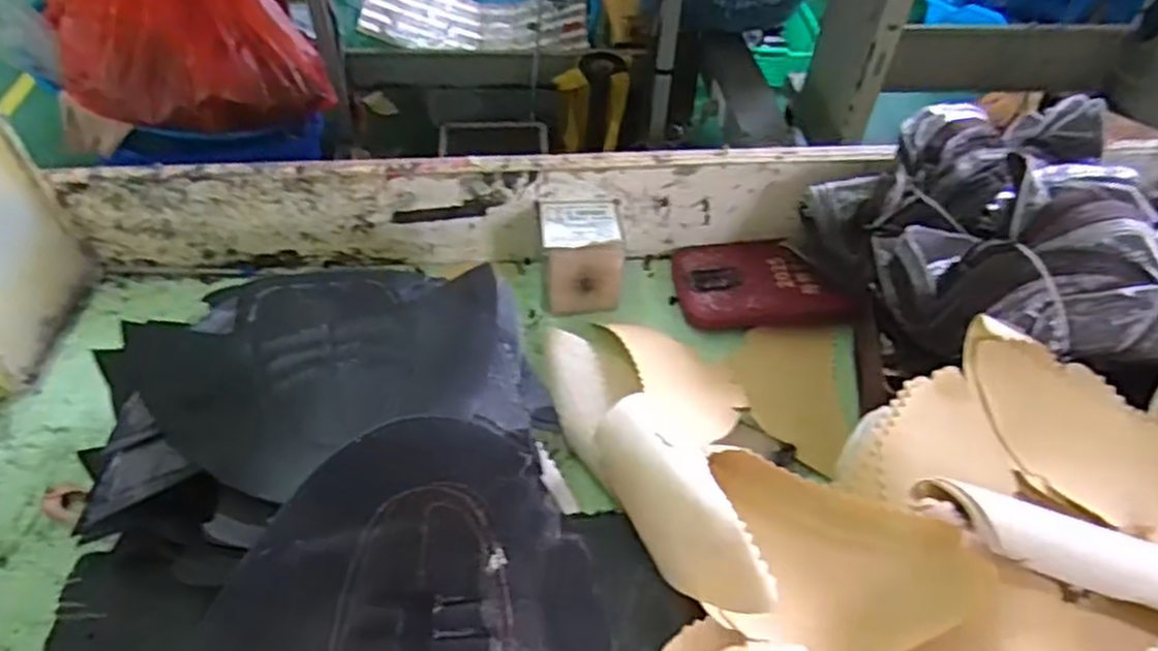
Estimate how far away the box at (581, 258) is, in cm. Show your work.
Edge pixels: (581, 200), (581, 313)
Physical span ≈ 7.7 cm
Span in pixels = 313 - 200 = 113 px
Focal length ≈ 750 px
Depth = focal length × physical span / span in pixels = 750 × 7.7 / 113 = 51.1 cm
